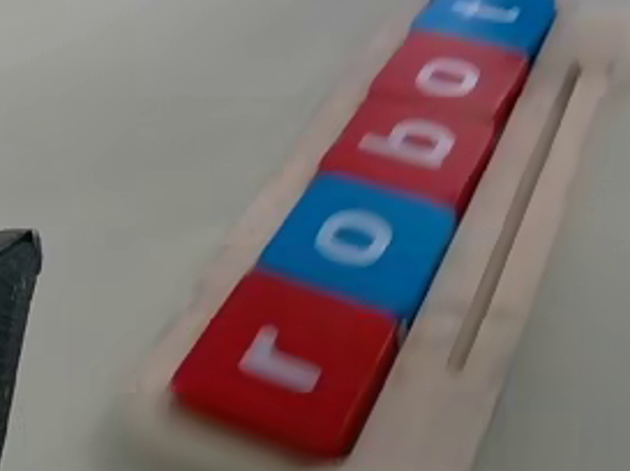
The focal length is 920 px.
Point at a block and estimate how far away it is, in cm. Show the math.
Position in the image: (287, 368)
Endpoints: (205, 330), (374, 398)
Apparent span = √((374 - 205)² + (398 - 330)²) = 182 px
Real span ≈ 3.0 cm
Depth = focal length · real span / apparent span = 920 · 3.0 / 182 = 15.2 cm
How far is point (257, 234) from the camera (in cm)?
17.8
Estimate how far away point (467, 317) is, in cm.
15.9
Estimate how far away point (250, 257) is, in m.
0.17
